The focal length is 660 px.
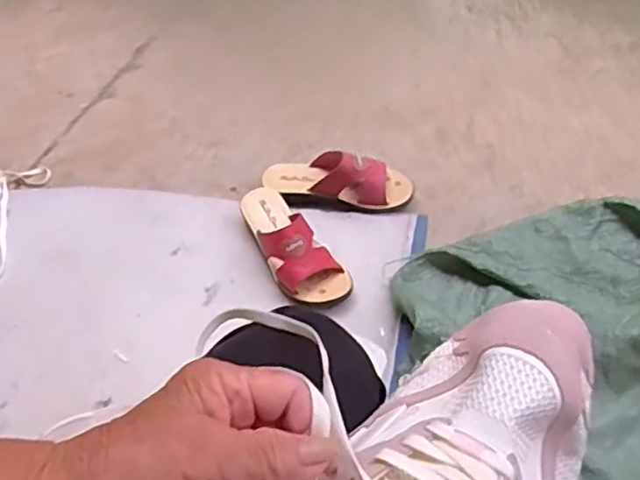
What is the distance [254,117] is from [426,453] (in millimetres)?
901

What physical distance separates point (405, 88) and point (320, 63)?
186mm

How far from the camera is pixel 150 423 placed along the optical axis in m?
0.26

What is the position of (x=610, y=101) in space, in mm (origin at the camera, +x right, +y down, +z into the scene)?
(489, -234, 1110)

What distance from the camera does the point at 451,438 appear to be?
319mm

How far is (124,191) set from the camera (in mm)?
1050

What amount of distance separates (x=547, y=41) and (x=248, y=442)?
3.761ft

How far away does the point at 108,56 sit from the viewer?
4.264 ft

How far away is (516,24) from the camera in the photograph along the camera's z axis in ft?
4.11

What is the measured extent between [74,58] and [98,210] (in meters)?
0.45

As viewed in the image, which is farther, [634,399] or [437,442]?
[634,399]

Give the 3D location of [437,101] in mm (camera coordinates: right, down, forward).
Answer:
(200, -236, 1123)

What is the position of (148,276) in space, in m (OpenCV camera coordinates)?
(-0.251, 0.053, 0.967)

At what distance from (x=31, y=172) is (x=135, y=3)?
509 mm

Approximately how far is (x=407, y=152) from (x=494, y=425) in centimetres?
78.7

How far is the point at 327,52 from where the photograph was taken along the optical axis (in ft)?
4.13

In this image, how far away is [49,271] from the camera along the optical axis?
98.4 cm

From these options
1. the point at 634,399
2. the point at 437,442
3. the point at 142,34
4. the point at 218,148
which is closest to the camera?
the point at 437,442

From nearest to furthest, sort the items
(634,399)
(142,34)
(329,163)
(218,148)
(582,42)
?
(634,399) < (329,163) < (218,148) < (582,42) < (142,34)

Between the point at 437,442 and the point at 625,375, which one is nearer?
the point at 437,442

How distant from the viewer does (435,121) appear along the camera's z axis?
3.603 feet

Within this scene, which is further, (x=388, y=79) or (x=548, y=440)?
(x=388, y=79)

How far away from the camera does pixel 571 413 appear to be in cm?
32.7
